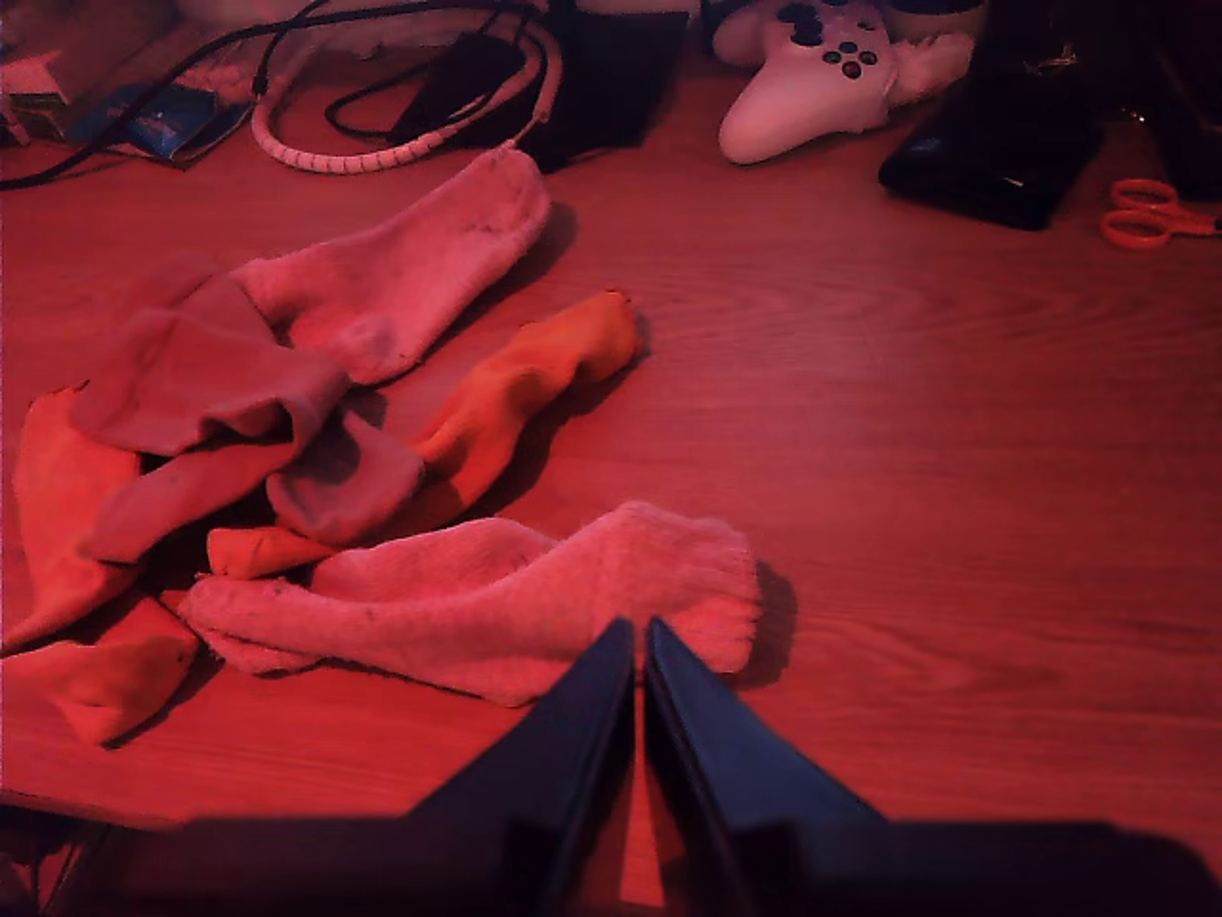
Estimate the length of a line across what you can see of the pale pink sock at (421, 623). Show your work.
True size ≈ 20.4 cm
Edges: (221, 654), (755, 572)
Apparent size = √((755 - 221)² + (654 - 572)²) = 540 px
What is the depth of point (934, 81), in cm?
51.9
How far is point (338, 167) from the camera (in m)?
0.564
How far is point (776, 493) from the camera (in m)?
0.357
